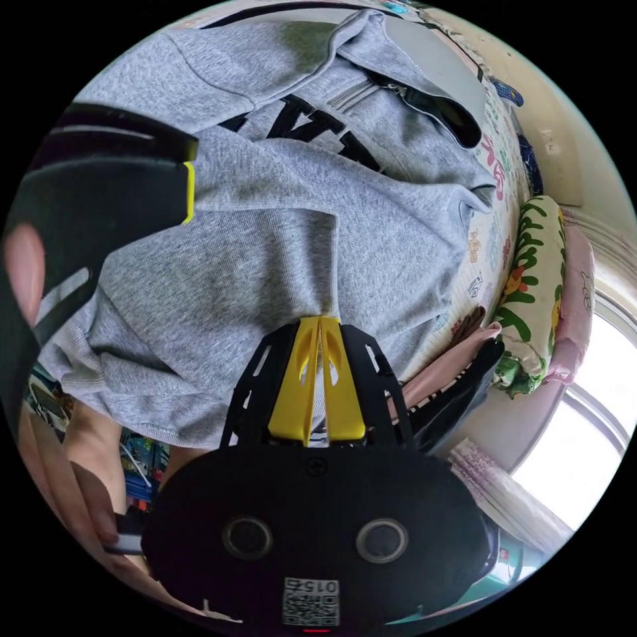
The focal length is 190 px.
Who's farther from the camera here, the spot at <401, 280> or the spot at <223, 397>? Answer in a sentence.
The spot at <401, 280> is further away.
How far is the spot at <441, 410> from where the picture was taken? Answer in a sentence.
It's roughly 12.0 inches from the lens.
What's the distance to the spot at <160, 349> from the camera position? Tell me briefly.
Maybe 4.4 inches.
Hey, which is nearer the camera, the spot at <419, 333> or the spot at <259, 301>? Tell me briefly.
The spot at <259, 301>.
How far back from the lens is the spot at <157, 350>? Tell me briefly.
Approximately 4.4 inches.
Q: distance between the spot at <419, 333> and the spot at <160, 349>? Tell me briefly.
Close to 13.1 inches.
